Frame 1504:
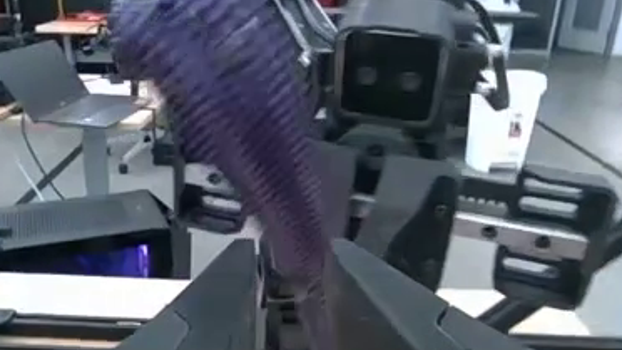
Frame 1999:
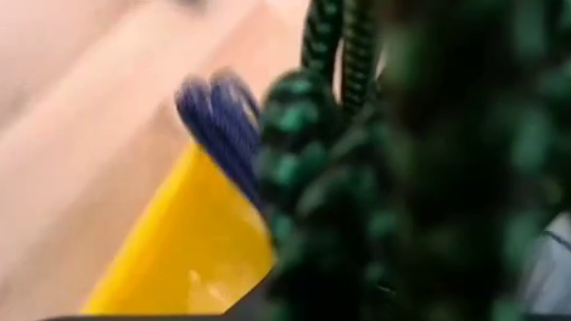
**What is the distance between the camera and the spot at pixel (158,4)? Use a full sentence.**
The spot at pixel (158,4) lies at roughly 0.241m from the camera.

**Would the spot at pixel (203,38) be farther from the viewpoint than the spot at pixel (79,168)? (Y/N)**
Y

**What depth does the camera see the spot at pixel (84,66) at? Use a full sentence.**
The distance between the camera and the spot at pixel (84,66) comes out to 0.221m.

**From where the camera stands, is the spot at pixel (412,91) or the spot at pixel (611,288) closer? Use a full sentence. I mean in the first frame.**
Checking the spot at pixel (412,91) against the spot at pixel (611,288), the one with less depth is the spot at pixel (412,91).

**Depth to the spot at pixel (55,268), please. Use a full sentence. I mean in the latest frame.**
As far as I can tell, the spot at pixel (55,268) is 0.202m from the camera.

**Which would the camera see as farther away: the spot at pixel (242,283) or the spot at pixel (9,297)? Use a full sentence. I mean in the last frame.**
Of the spot at pixel (242,283) and the spot at pixel (9,297), the one sitting further away is the spot at pixel (242,283).

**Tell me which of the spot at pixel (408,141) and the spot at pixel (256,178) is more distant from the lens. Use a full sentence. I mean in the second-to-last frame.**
Between the spot at pixel (256,178) and the spot at pixel (408,141), the one that lies farther from the camera is the spot at pixel (408,141).

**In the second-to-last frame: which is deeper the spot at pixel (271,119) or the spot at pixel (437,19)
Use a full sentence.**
Of the two, the spot at pixel (271,119) and the spot at pixel (437,19), the farther is the spot at pixel (437,19).

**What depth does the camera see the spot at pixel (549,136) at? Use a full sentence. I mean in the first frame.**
In camera coordinates, the spot at pixel (549,136) has a depth of 4.427m.

